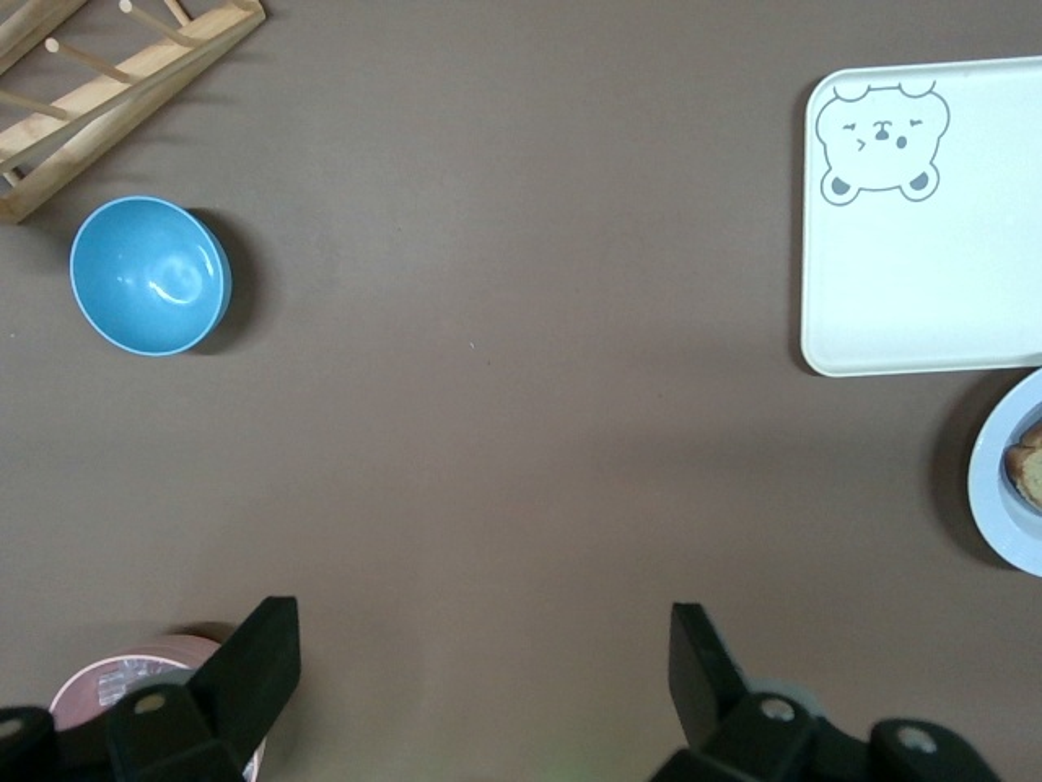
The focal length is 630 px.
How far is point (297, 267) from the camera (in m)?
0.588
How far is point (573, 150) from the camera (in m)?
0.564
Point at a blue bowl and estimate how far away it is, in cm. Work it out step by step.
Pixel: (150, 272)
Edge pixels: (95, 328), (201, 222)
Apparent span = sqrt((201 - 95)^2 + (328 - 222)^2) = 150 px
Physical span ≈ 13.6 cm
Distance from the camera = focal length * physical span / apparent span = 630 * 13.6 / 150 = 57.1 cm
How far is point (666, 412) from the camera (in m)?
0.603
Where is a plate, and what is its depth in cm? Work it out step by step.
Pixel: (923, 153)
Edge pixels: (921, 65), (921, 370)
Apparent span = 370 - 65 = 305 px
Physical span ≈ 26.7 cm
Distance from the camera = focal length * physical span / apparent span = 630 * 26.7 / 305 = 55.2 cm
